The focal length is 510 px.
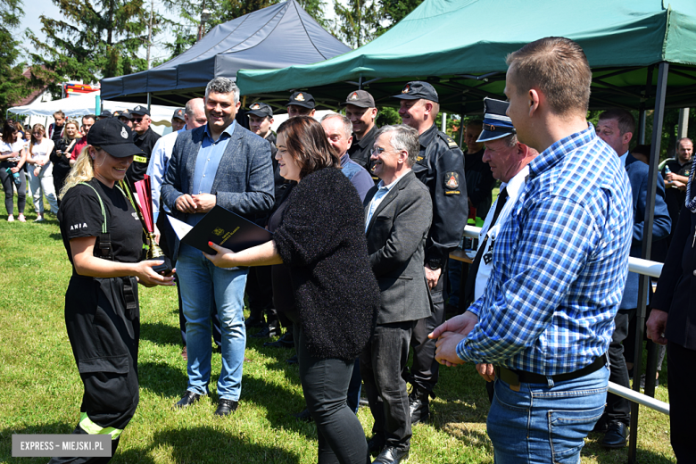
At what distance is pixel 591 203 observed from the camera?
54.6 inches

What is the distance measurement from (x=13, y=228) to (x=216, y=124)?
971 centimetres

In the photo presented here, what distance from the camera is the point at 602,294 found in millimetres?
1488

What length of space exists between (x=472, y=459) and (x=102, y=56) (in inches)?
1610

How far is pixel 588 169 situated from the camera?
56.0 inches

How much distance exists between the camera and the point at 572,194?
138cm

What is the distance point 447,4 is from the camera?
688 cm

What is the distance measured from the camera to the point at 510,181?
262 cm

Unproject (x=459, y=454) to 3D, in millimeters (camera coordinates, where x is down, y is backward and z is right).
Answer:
(1492, -3402, 745)

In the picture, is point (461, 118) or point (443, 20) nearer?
point (443, 20)

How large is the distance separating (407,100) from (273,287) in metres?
2.24

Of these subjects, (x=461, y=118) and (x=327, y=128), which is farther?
(x=461, y=118)

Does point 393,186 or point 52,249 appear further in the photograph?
point 52,249

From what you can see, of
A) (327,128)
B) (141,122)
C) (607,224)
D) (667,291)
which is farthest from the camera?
(141,122)

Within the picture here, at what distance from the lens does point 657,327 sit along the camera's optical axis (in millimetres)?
2641

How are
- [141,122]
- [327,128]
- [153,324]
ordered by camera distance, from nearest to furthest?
[327,128]
[153,324]
[141,122]

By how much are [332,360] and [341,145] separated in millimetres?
1841

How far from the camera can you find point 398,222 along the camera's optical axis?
3.05m

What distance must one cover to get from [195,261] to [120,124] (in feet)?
4.61

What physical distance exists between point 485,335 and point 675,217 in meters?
5.09

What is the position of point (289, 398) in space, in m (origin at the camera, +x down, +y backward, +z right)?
(1.39, -4.23, -0.49)

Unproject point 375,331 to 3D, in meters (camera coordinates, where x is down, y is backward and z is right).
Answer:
(0.61, -3.10, 0.17)

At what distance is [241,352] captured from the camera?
388 cm
